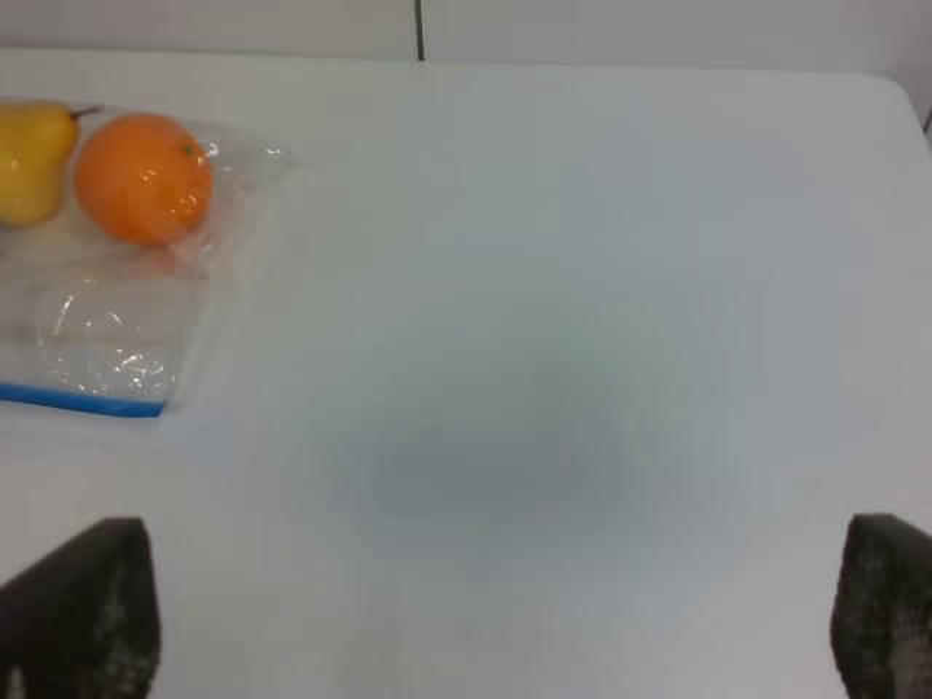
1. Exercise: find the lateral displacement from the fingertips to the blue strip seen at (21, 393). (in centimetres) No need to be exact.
left by 21 cm
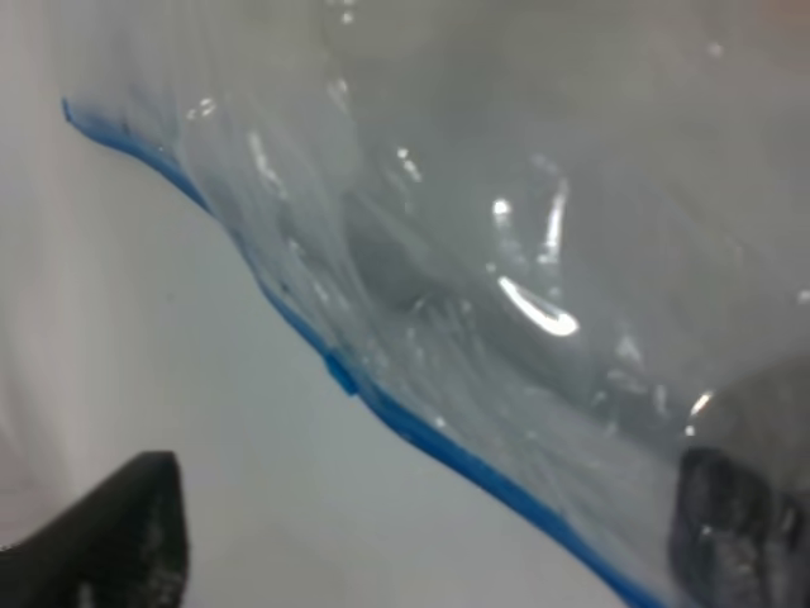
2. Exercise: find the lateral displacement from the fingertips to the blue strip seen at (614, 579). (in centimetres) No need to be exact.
right by 4 cm
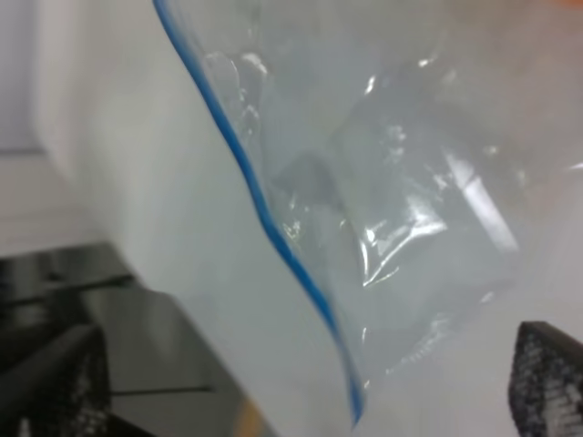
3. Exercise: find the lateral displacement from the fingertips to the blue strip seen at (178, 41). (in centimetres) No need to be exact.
left by 7 cm
